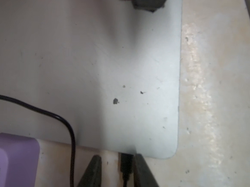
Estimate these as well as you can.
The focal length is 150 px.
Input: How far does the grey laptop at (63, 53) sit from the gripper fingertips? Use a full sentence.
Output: Measured from the fingertips, the grey laptop at (63, 53) is 8.7 cm away.
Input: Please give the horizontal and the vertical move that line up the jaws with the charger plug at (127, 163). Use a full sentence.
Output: The gripper is lined up with the charger plug at (127, 163) once it moves 0.9 cm to the right and 1.1 cm down.
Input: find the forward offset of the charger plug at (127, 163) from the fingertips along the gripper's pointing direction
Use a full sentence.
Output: The forward distance from the fingertips along the gripper's axis to the charger plug at (127, 163) is 0.6 cm.
